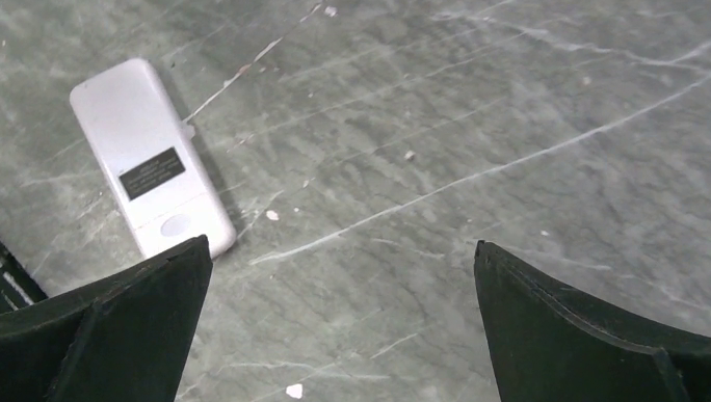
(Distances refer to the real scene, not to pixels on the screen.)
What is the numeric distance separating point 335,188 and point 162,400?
0.184 meters

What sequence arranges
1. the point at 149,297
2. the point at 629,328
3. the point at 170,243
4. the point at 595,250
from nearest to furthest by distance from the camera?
the point at 629,328, the point at 149,297, the point at 170,243, the point at 595,250

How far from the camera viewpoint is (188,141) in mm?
273

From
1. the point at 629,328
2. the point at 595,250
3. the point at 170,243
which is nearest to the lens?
the point at 629,328

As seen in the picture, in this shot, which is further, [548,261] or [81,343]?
[548,261]

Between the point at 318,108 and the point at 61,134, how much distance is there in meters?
0.166

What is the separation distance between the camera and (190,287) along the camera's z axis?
0.134m

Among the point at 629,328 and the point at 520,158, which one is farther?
the point at 520,158

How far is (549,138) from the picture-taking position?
0.293 meters

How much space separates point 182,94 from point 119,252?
0.355 ft

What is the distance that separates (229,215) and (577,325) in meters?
0.236

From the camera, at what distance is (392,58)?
0.298 meters

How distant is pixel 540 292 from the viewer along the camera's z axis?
0.323 ft

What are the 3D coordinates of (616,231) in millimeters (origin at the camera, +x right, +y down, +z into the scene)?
(167, 19, 286)

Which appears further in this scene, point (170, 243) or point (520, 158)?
point (520, 158)

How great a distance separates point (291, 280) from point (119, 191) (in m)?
0.115

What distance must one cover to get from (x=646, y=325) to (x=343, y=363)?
0.706ft

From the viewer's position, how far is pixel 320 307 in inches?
10.91

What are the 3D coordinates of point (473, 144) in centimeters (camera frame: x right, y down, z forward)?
(7.6, -3.6, 29.2)

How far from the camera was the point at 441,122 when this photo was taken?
293 millimetres

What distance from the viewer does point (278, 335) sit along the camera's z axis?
10.82 inches

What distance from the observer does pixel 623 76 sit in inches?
11.79

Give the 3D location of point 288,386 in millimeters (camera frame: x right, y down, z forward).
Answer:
(-40, 111, 271)
